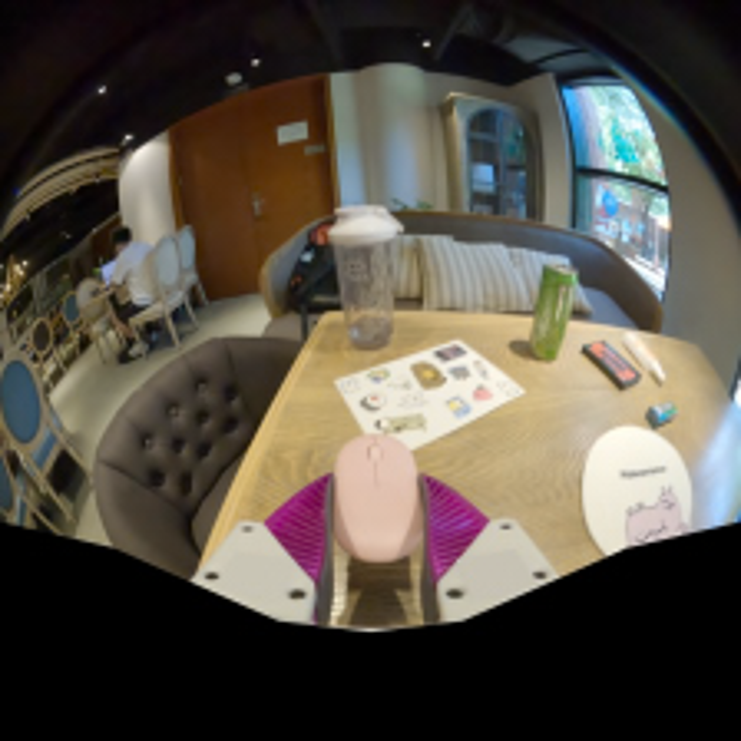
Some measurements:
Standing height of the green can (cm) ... 14.5
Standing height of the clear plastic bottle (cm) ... 21.0
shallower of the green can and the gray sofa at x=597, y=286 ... green can
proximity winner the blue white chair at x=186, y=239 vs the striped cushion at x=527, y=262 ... striped cushion
